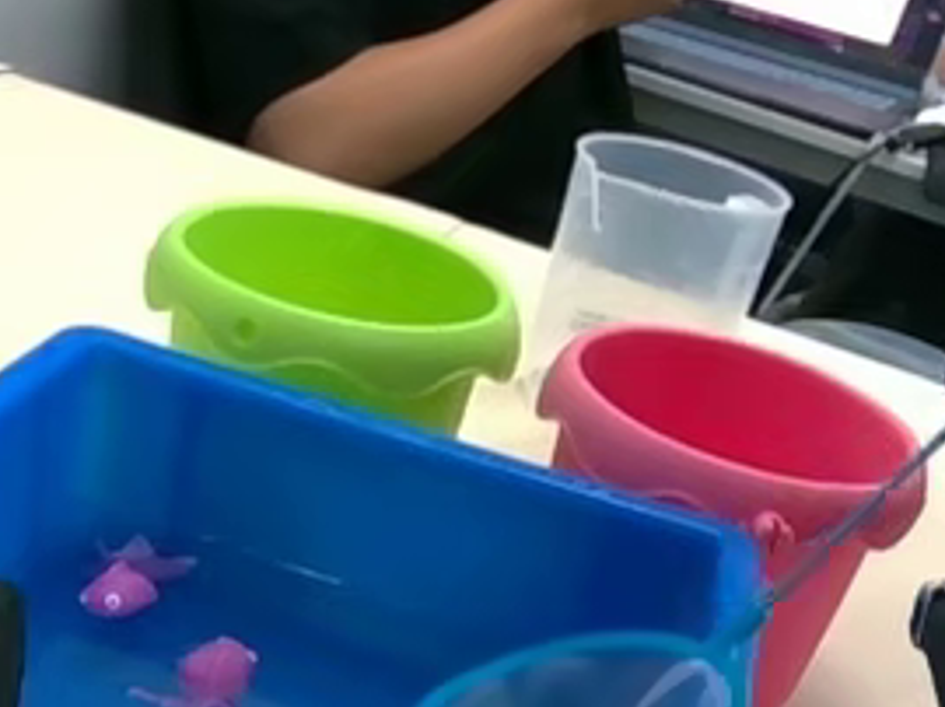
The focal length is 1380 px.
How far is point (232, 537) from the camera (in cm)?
38.2
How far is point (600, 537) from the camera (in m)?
0.360
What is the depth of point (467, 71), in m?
0.943
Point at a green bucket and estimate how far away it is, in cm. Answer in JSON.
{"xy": [355, 344], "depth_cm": 39.4}
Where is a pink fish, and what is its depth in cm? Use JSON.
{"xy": [215, 670], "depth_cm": 36.0}
